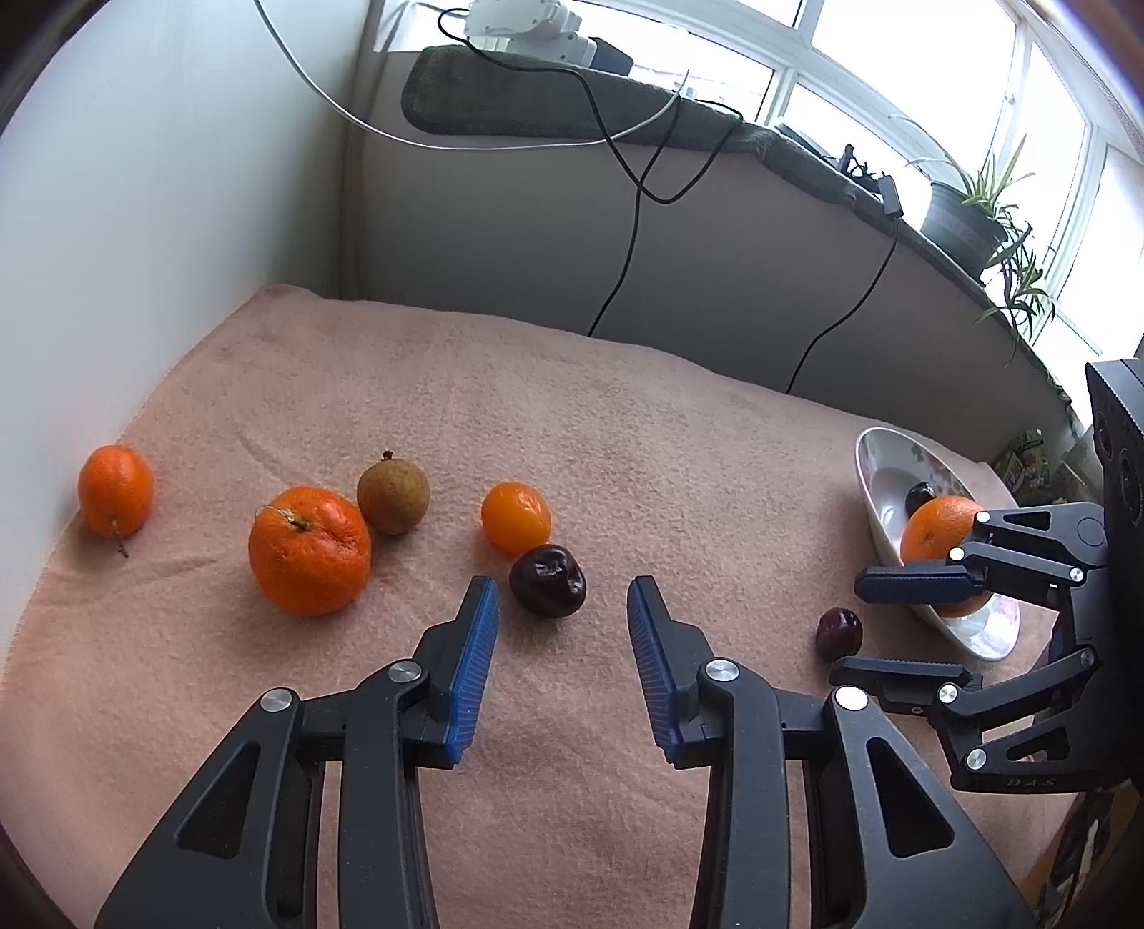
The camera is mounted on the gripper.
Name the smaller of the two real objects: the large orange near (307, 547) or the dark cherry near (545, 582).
dark cherry

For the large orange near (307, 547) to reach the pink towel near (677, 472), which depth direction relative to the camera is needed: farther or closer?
farther

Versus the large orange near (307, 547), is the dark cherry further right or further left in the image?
right

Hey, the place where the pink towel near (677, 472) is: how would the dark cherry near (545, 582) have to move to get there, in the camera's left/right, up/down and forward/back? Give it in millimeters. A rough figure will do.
61 to the right / 34 up / 74 forward

